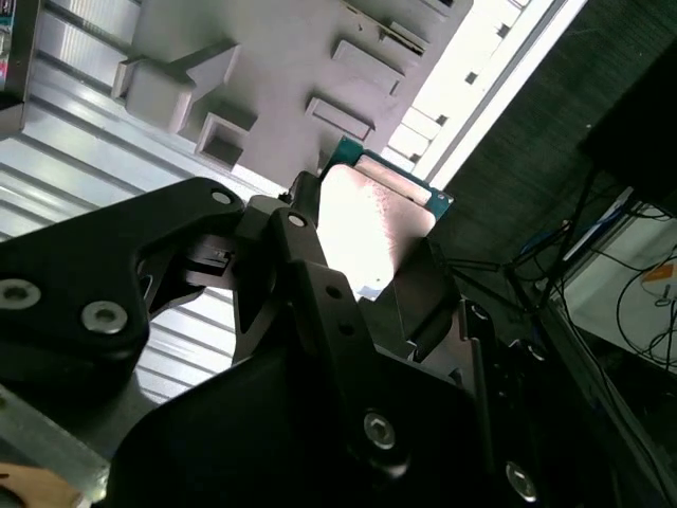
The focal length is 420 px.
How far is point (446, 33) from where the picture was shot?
315 millimetres

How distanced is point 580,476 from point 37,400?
0.321ft

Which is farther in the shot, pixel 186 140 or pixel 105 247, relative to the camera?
pixel 186 140

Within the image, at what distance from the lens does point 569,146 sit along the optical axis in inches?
47.19

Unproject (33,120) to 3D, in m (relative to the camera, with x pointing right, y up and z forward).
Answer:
(-0.266, 0.114, 0.363)

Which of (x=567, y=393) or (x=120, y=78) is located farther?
(x=120, y=78)

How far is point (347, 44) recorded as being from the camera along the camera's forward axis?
1.020ft

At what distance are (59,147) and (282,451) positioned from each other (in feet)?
1.36

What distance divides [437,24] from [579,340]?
106.3 centimetres

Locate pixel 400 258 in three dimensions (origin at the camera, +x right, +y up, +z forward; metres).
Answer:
(0.024, -0.003, 0.158)

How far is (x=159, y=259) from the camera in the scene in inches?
3.54

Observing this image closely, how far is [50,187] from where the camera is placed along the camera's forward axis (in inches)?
15.67

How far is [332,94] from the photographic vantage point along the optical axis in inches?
13.43

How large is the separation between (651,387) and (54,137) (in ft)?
6.76

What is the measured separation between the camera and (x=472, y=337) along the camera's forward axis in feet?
0.35

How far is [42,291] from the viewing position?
0.208 ft

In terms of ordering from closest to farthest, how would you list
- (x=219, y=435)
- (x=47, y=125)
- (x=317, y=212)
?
(x=219, y=435), (x=317, y=212), (x=47, y=125)

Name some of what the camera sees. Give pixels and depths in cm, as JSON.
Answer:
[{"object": "cpu", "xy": [376, 212], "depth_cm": 14.8}, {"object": "tray", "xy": [266, 54], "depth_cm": 32.7}]
